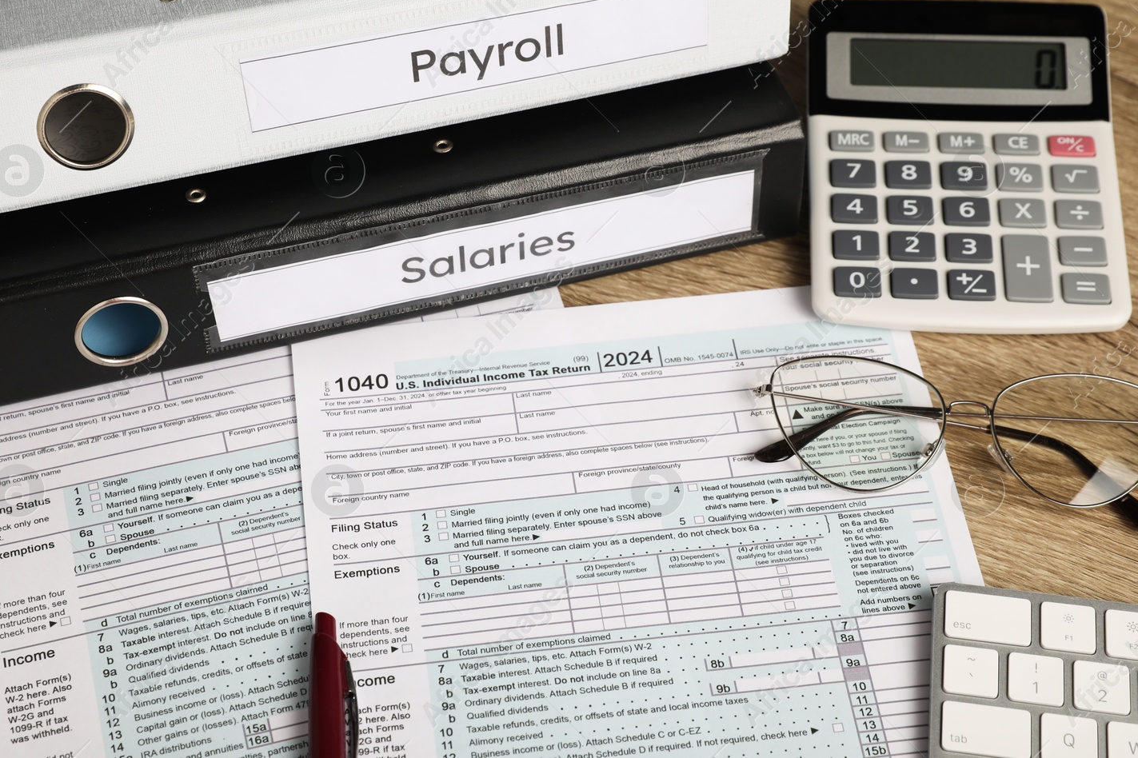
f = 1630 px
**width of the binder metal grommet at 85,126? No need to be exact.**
I'd put it at 29 millimetres.

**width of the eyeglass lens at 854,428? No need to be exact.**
I'd put it at 56 millimetres.

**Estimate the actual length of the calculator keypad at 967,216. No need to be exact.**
I'd guess 101 millimetres.

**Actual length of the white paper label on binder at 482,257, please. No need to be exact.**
Around 184 millimetres long.

